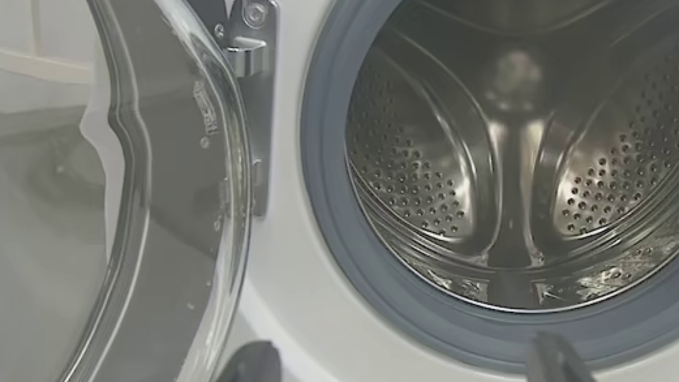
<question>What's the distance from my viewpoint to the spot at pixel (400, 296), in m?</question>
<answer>0.469 m</answer>
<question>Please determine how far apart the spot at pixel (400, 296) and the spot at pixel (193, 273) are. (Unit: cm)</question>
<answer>20.9 cm</answer>
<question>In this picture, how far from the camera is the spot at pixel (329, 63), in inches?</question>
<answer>16.6 in</answer>
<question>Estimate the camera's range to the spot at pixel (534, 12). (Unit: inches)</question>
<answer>27.3 in</answer>
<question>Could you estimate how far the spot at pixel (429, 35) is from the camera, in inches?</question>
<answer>29.2 in</answer>
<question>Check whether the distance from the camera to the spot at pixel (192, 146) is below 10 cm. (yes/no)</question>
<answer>no</answer>
